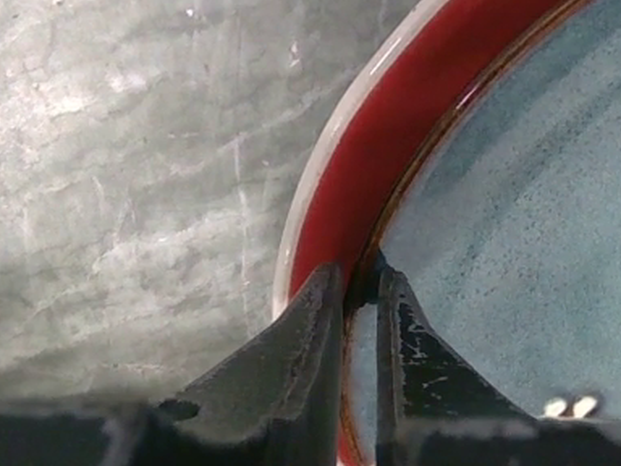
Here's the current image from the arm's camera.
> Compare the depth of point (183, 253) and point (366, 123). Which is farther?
point (183, 253)
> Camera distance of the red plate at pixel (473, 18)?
approx. 12.9 centimetres
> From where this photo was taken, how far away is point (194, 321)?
approx. 19.1 centimetres
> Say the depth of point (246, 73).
approx. 15.6 centimetres
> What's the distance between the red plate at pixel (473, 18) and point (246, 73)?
approx. 5.2 centimetres
